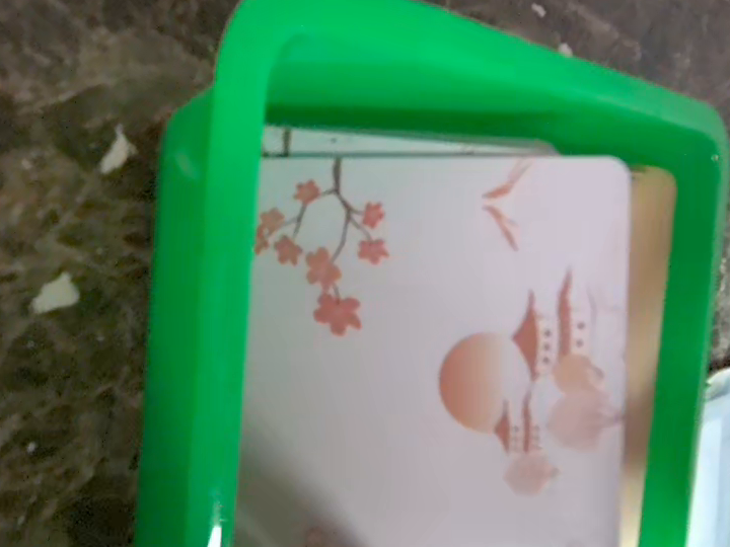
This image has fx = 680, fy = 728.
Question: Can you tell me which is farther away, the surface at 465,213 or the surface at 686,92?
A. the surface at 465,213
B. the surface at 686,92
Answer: B

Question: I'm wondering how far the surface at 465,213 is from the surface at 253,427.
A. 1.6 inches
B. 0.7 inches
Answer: A

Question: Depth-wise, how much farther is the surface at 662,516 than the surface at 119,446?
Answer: 1.0 inches

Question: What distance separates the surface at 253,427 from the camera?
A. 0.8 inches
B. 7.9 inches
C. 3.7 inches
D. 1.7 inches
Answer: C

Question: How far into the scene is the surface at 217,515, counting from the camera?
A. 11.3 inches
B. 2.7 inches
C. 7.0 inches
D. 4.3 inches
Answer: B

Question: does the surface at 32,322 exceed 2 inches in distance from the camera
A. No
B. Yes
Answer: B

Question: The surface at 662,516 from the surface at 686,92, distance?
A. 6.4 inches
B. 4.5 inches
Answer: B

